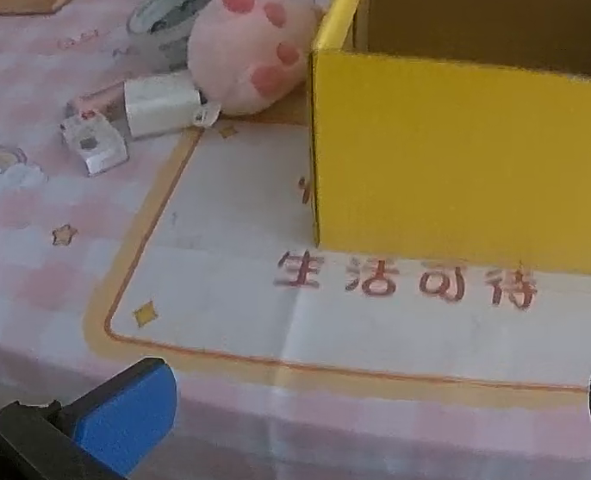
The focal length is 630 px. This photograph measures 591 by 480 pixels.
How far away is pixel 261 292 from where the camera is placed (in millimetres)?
329

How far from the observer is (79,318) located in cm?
32.2

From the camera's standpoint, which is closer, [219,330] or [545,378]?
[545,378]

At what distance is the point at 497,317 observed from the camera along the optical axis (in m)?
0.31

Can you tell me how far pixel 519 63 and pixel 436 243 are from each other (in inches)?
8.59

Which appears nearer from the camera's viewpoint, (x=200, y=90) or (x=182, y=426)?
(x=182, y=426)

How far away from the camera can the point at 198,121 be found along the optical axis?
1.351 feet

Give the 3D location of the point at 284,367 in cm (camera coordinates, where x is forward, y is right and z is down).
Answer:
(29.6, -0.6, 5.9)

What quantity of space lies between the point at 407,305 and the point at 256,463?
0.11m

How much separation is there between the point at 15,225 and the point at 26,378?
0.343 feet

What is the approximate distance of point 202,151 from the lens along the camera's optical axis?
1.368 feet

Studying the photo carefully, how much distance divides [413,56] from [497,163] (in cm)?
22.4

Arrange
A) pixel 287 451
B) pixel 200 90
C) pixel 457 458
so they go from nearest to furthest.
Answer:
pixel 457 458, pixel 287 451, pixel 200 90

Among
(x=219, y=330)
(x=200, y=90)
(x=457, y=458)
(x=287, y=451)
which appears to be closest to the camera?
(x=457, y=458)

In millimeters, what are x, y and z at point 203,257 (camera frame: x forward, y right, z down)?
(349, -50, 9)

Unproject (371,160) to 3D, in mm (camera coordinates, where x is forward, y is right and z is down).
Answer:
(300, 35, -37)

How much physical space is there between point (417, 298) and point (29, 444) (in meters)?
0.26

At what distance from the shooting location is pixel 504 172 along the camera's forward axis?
0.949ft

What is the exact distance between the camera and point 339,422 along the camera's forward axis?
275mm

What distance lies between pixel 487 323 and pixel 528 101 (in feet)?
0.37

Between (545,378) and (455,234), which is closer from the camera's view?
(545,378)

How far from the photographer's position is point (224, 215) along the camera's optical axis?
1.220 ft

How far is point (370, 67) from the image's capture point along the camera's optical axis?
0.868 ft
